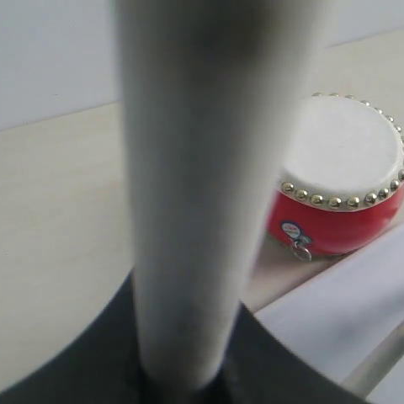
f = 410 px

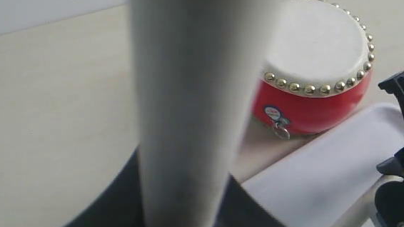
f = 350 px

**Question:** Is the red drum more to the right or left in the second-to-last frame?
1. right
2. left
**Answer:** 1. right

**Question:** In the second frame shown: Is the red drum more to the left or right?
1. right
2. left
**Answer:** 1. right

